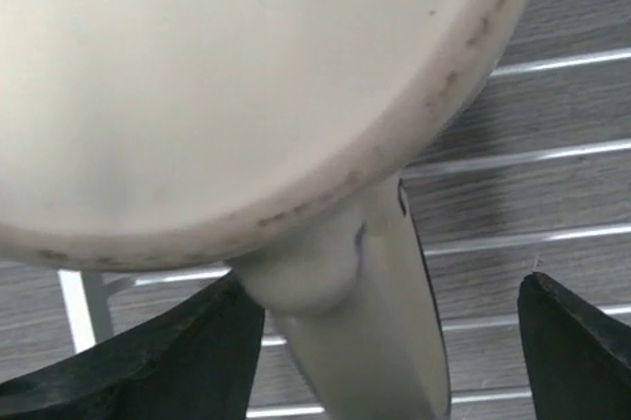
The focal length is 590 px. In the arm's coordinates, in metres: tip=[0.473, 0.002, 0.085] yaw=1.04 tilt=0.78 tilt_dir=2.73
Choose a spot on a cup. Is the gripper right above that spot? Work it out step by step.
Cup: at (172, 44)
Where the gripper would land: (389, 285)
Offset right in the image ≈ -0.013 m
Offset up in the image ≈ 0.044 m
Image right, in the arm's axes = (cos(yaw), sin(yaw)) = (cos(1.04), sin(1.04)) = (0.506, 0.862)
Image up, in the arm's axes = (-sin(yaw), cos(yaw)) = (-0.862, 0.506)
Move = offset right × image right + offset up × image up = -0.013 × (0.506, 0.862) + 0.044 × (-0.862, 0.506) = (-0.045, 0.011) m
New position = tip + move = (0.473, 0.002) + (-0.045, 0.011) = (0.428, 0.013) m
Distance to move = √((-0.045)² + 0.011²) = 0.046 m
Lined up (within 0.02 m)? 0.046 ≥ 0.02, so no
